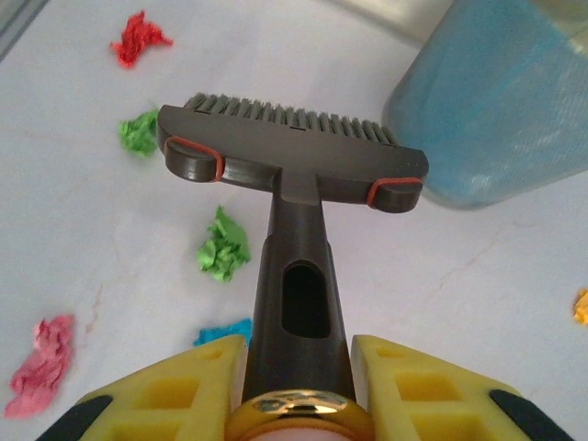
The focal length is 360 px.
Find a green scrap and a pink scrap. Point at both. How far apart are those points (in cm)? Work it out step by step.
Green scrap: at (223, 253), depth ≈ 36.0 cm
Pink scrap: at (35, 381), depth ≈ 29.3 cm
Offset across the image ≈ 17.4 cm
Depth offset = 36.0 − 29.3 = 6.7 cm
Total distance = √(offset across the image² + depth offset²) = √(17.4² + 6.7²) = 18.6 cm
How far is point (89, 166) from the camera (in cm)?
37.2
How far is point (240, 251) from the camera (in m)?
0.357
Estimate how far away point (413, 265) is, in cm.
43.5
